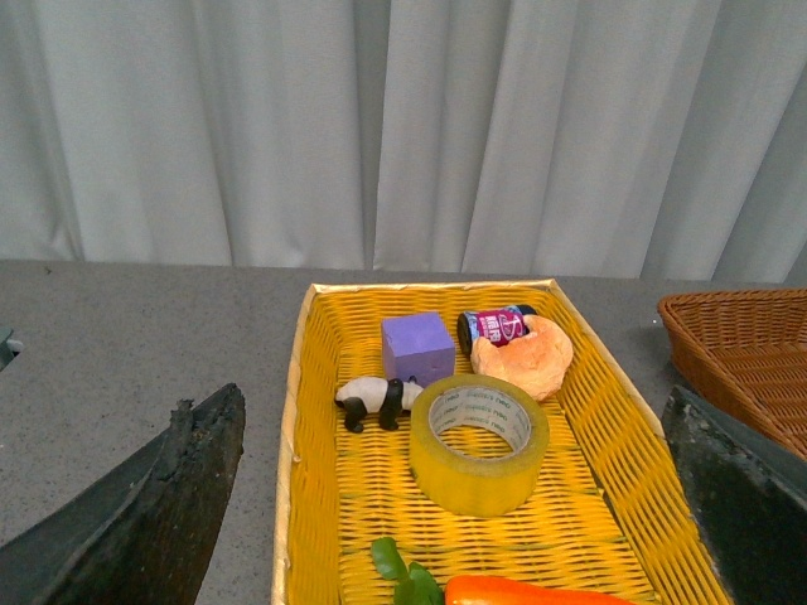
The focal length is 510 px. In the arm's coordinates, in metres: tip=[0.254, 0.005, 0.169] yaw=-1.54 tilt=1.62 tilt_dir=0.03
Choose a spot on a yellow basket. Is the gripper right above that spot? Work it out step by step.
Yellow basket: at (603, 526)
Going straight down, the gripper lands: below the picture
Gap right in the picture ≈ 0.149 m
Gap up in the picture ≈ 0.182 m
Picture right, in the arm's axes = (cos(yaw), sin(yaw)) = (cos(-1.54), sin(-1.54)) = (0.031, -1.000)
Picture up, in the arm's axes = (-sin(yaw), cos(yaw)) = (1.000, 0.031)
Move = gap right · picture right + gap up · picture up = 0.149 · (0.031, -1.000) + 0.182 · (1.000, 0.031) = (0.187, -0.143) m
New position = tip + move = (0.254, 0.005) + (0.187, -0.143) = (0.441, -0.138) m
Distance to move = √(0.187² + (-0.143)²) = 0.235 m
Lined up (within 0.02 m)? 0.235 ≥ 0.02, so no
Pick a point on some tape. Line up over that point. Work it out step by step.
Tape: at (472, 485)
Going straight down, the gripper lands: below the picture
Gap right in the picture ≈ 0.046 m
Gap up in the picture ≈ 0.185 m
Picture right, in the arm's axes = (cos(yaw), sin(yaw)) = (cos(-1.54), sin(-1.54)) = (0.031, -1.000)
Picture up, in the arm's axes = (-sin(yaw), cos(yaw)) = (1.000, 0.031)
Move = gap right · picture right + gap up · picture up = 0.046 · (0.031, -1.000) + 0.185 · (1.000, 0.031) = (0.186, -0.040) m
New position = tip + move = (0.254, 0.005) + (0.186, -0.040) = (0.440, -0.035) m
Distance to move = √(0.186² + (-0.040)²) = 0.190 m
Lined up to begin with (within 0.02 m)? 0.190 ≥ 0.02, so no
